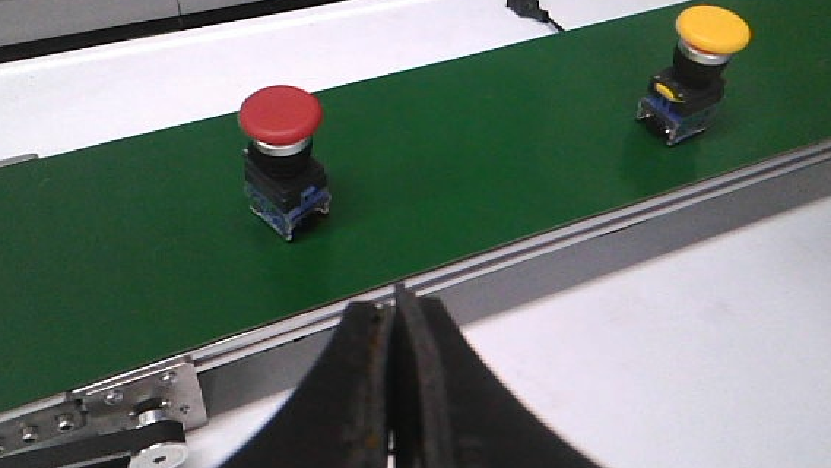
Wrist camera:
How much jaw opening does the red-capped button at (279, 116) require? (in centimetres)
Somewhere near 3.7 centimetres.
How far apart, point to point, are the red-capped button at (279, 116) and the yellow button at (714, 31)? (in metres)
~0.233 metres
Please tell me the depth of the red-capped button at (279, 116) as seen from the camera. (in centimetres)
Close to 32.0 centimetres.
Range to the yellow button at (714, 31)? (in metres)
Depth: 0.379 metres.
